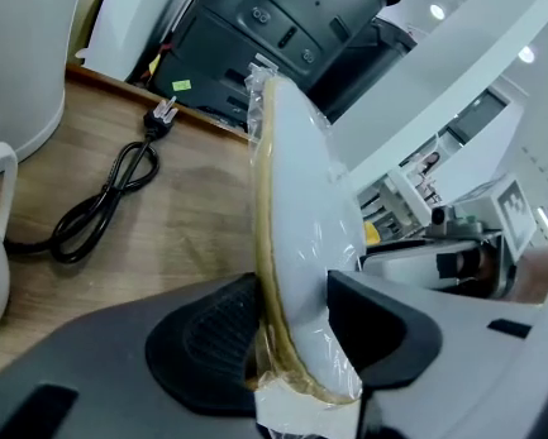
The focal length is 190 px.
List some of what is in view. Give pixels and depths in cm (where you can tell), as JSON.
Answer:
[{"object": "slippers", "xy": [290, 222]}, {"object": "tray", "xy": [163, 241], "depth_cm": 15.2}]

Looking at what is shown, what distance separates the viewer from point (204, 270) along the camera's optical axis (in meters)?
0.17

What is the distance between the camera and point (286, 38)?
1.487 feet

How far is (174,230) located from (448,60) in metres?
0.87

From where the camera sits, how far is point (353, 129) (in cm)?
63.3

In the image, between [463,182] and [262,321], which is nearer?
[262,321]

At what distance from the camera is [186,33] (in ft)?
1.32

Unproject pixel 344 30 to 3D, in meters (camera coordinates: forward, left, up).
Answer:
(0.458, -0.249, 0.682)

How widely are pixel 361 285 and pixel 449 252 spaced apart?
9.3 cm

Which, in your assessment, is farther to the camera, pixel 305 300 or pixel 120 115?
pixel 120 115

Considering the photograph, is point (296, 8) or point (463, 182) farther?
point (463, 182)

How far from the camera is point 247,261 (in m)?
0.20

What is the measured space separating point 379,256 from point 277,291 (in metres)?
0.09

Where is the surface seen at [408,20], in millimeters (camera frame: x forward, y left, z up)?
(2545, -3440, 5048)

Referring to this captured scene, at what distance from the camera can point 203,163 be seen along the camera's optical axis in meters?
0.21

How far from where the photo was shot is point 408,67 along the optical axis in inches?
17.90

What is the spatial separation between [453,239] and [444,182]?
5.62m

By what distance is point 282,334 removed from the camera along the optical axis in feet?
0.32
